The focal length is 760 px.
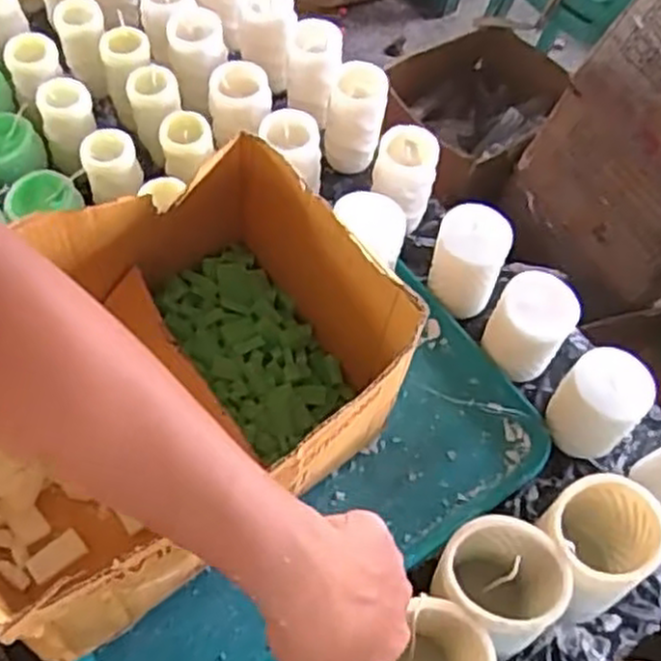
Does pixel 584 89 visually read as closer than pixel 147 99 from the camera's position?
No

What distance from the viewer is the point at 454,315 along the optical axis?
0.76 metres

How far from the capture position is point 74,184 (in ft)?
2.46

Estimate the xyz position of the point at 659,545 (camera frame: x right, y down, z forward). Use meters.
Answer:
(0.243, 0.159, 0.571)

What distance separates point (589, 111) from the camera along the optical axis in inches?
49.66

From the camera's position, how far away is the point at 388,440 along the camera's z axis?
2.273 feet

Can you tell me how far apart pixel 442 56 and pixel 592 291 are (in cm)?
60.6

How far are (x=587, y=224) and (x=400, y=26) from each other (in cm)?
91.3

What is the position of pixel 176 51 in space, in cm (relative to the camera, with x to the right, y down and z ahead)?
(-16.1, -29.1, 78.9)

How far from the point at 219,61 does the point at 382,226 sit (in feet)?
0.83

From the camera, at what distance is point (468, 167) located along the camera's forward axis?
55.78 inches

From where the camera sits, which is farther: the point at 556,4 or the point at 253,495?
the point at 556,4

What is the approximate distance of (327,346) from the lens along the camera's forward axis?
689 mm

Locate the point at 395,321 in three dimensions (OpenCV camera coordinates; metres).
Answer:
(0.049, -0.007, 0.577)

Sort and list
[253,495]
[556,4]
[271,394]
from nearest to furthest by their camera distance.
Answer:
1. [253,495]
2. [271,394]
3. [556,4]

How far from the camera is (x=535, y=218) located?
141.8 centimetres

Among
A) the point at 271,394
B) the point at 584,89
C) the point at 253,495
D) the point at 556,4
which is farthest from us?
the point at 556,4

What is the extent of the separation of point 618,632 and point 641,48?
2.821 ft

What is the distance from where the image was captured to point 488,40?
5.120ft

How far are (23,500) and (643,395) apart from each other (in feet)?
1.66

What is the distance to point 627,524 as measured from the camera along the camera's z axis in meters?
0.59

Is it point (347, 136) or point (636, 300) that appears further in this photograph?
point (636, 300)

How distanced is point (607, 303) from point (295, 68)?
82.1 cm
